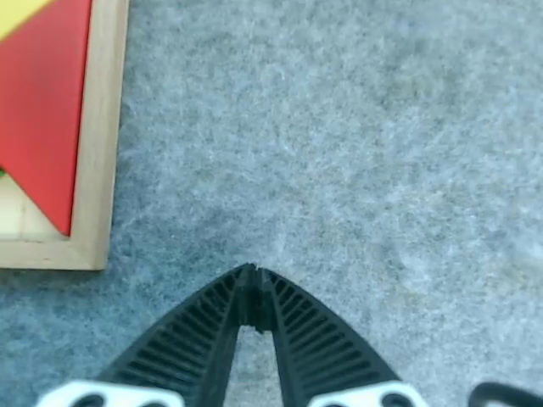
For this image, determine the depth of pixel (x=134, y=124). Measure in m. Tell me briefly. Looking through the camera, pixel (x=134, y=124) is about 0.143 m away.
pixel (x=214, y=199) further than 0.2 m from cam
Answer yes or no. No
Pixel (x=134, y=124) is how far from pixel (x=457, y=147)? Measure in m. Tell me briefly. From pixel (x=457, y=147) to pixel (x=134, y=124) it is 0.122 m.
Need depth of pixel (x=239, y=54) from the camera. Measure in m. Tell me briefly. Measured from the camera, pixel (x=239, y=54) is 0.148 m away.
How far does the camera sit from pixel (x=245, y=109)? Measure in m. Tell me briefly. The camera depth at pixel (x=245, y=109) is 0.145 m.
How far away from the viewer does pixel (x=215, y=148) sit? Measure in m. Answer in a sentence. From the viewpoint of this photo, pixel (x=215, y=148) is 0.143 m away.
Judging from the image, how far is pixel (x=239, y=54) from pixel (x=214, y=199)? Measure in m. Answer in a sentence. In the real scene, pixel (x=239, y=54) and pixel (x=214, y=199) are separated by 0.057 m, point to point.
